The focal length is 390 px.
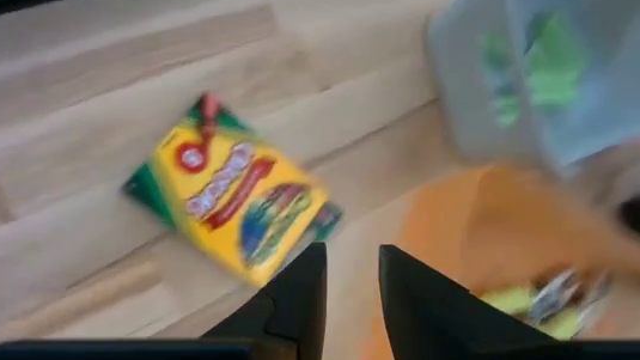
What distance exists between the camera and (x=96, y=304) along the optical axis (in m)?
0.214

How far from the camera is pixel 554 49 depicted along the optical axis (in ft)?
1.057

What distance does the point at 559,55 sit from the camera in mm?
322

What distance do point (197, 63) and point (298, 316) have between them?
0.671 ft

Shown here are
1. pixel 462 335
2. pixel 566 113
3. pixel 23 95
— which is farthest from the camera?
pixel 566 113

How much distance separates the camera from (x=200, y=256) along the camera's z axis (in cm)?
22.3

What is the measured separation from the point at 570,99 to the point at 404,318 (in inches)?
12.91

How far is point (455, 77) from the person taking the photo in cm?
27.0

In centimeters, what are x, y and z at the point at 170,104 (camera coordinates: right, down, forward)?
(-8.9, -4.4, 22.9)

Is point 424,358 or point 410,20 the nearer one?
point 424,358

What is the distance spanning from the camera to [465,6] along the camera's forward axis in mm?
247

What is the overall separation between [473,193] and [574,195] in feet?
0.622

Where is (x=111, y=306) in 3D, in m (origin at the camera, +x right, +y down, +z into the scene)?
(-0.118, 0.072, 0.216)

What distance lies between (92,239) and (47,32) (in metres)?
0.119

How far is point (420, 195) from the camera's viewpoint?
28.0 cm

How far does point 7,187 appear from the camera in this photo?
0.205 meters

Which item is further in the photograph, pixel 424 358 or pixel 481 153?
pixel 481 153

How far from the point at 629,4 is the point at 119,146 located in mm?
403

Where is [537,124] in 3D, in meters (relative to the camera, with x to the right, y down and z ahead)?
(0.124, -0.031, 0.221)

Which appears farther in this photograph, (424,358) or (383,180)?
(383,180)

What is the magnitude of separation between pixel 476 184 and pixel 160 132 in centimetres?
18.6

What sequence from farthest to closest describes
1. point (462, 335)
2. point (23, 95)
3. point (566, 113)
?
point (566, 113) > point (23, 95) > point (462, 335)

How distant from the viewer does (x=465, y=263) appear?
0.307 metres
